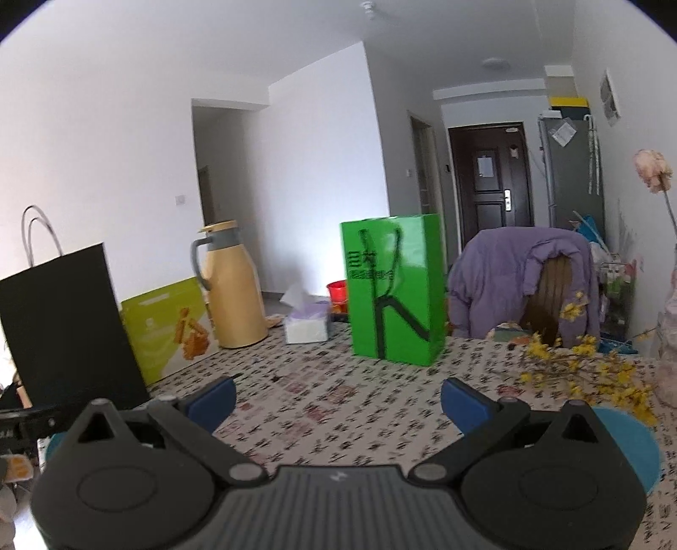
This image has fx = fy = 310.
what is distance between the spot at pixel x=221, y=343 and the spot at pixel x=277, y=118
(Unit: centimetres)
approximately 346.2 cm

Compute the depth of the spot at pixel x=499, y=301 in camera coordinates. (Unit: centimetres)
approximately 107.1 cm

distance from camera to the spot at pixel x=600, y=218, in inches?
approximately 82.5 in

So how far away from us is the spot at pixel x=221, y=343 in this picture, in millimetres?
approximately 799 mm

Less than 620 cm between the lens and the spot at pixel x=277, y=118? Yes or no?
yes

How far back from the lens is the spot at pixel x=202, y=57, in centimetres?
approximately 217.2 cm

